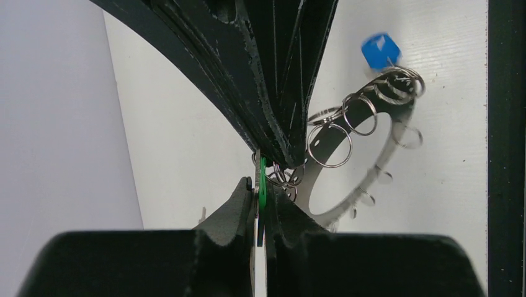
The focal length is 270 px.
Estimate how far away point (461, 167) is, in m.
0.325
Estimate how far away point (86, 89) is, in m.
0.582
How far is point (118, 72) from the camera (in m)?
0.635
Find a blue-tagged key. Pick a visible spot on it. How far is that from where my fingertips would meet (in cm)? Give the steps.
Where the fingertips would meet: pixel (264, 185), depth: about 14.9 cm
Blue-tagged key: pixel (378, 49), depth: about 34.8 cm
Ahead = object depth - fingertip depth = 34.8 - 14.9 = 19.9 cm
Right of the fingertips: about 14.7 cm
Down from the fingertips: about -15.1 cm
Distance = sqrt(ahead^2 + right^2 + down^2) = sqrt(19.9^2 + 14.7^2 + (-15.1)^2) = 29.0 cm
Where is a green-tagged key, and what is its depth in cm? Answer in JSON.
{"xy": [262, 179], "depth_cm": 11.8}
